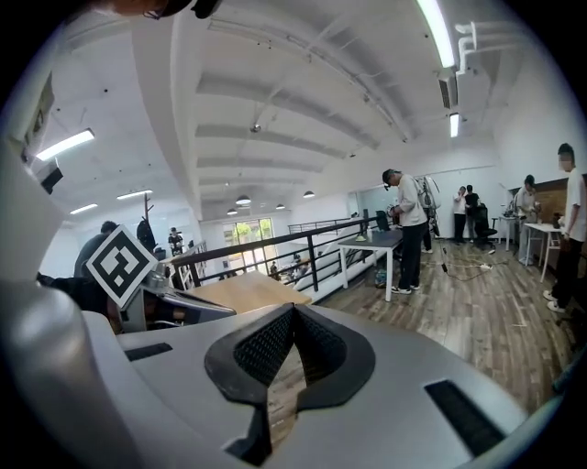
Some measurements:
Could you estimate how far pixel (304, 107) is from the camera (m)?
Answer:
Looks like 2.23 meters.
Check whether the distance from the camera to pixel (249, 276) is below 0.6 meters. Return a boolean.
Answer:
False
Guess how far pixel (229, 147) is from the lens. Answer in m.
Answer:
Roughly 3.13 meters.
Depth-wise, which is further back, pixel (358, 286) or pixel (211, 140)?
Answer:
Pixel (211, 140) is the farther one.
